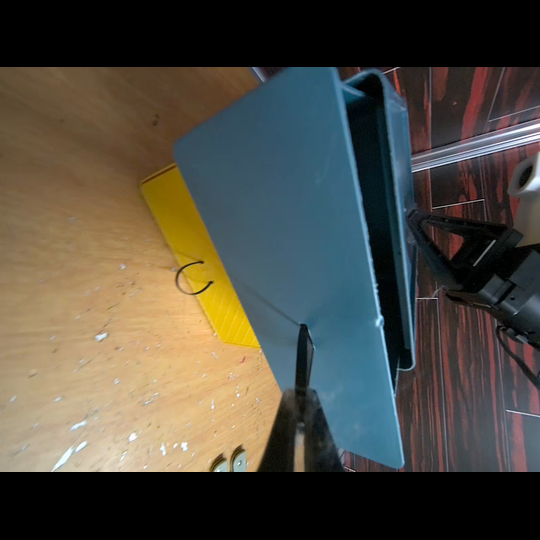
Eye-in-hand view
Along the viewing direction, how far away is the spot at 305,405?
approx. 82 mm
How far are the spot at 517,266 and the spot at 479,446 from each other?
approx. 551 mm
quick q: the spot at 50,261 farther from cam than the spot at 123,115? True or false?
false
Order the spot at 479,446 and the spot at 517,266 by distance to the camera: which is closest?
the spot at 517,266
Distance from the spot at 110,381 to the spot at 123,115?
approx. 228 mm
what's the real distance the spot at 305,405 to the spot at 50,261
approx. 211 mm
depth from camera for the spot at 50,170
approx. 190 mm
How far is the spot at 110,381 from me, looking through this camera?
approx. 212 mm
